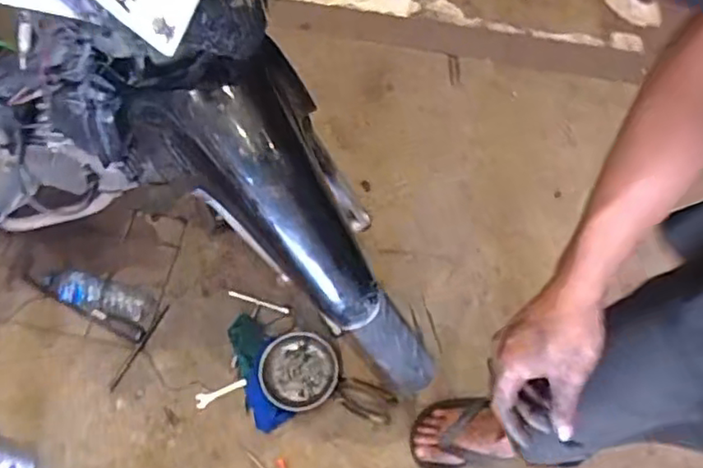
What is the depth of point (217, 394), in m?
1.196
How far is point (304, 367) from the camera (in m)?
1.190
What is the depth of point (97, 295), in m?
1.272
